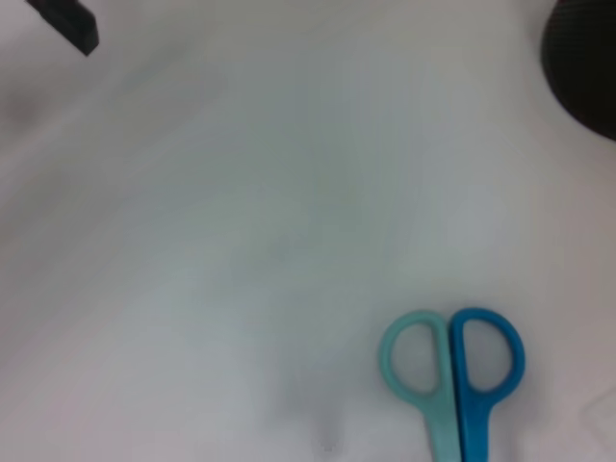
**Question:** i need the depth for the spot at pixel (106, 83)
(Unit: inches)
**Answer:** 10.1 in

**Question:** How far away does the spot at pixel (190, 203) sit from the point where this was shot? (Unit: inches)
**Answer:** 9.5 in

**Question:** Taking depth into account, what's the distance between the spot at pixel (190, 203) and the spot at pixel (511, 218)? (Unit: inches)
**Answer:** 5.1 in

